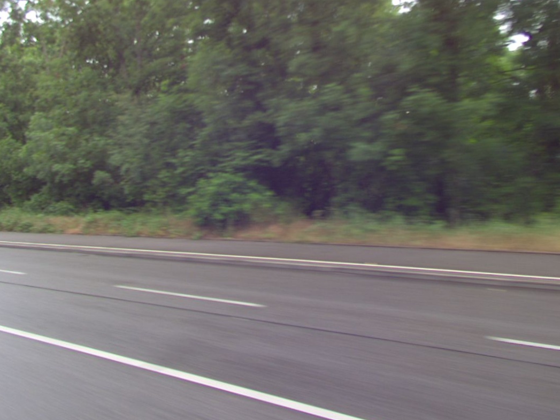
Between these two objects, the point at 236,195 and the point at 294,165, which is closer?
the point at 236,195

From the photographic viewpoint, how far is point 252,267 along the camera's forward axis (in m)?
11.5

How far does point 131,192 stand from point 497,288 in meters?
14.7

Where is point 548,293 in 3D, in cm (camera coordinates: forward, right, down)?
(846, 402, 121)

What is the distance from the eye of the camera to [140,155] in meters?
19.7

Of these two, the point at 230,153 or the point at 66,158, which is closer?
the point at 230,153

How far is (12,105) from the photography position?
90.9 ft

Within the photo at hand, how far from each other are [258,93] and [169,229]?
5142 mm

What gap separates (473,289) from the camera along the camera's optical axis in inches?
352

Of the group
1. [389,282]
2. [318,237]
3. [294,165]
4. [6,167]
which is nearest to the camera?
[389,282]

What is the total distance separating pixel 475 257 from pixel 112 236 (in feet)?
39.6

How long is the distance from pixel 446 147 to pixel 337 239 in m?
3.74

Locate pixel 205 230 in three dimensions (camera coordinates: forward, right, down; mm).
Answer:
(16589, -2340, 616)

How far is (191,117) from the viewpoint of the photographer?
79.4 feet

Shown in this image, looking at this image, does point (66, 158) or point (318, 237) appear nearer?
point (318, 237)

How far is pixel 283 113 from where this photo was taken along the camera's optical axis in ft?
50.9

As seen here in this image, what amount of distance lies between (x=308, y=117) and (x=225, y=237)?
4.19m

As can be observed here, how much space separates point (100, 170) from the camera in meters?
22.9

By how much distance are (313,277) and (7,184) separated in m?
21.1

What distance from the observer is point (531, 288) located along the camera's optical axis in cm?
861

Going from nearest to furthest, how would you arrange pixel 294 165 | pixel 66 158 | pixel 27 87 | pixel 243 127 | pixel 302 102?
pixel 302 102 < pixel 243 127 < pixel 294 165 < pixel 66 158 < pixel 27 87

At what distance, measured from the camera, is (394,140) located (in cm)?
1431

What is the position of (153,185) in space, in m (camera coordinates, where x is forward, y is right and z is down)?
(19.53, -4.74, -0.87)
